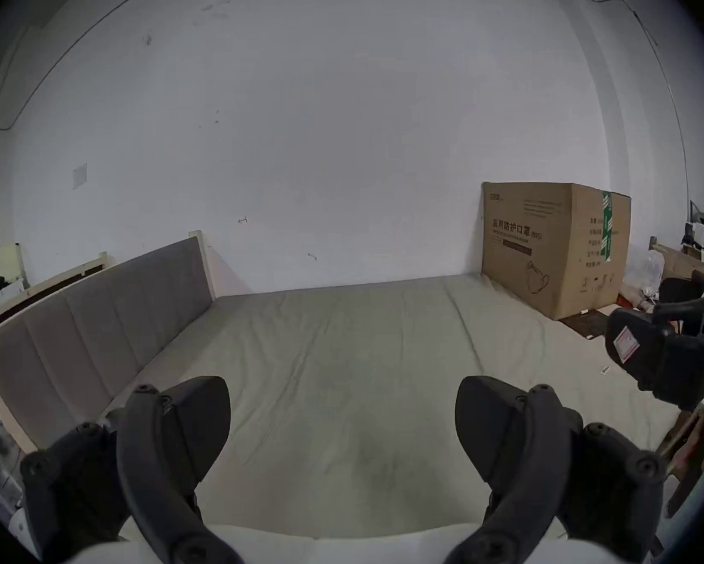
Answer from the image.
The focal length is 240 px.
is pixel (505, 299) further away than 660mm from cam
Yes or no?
yes
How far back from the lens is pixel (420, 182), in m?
1.09m.
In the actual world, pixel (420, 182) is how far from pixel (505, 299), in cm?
Approximately 67cm.
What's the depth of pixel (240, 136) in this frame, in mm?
About 956mm from the camera.
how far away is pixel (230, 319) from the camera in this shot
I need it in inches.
The camera is 37in from pixel (230, 319).
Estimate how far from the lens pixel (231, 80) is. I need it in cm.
Around 84cm.
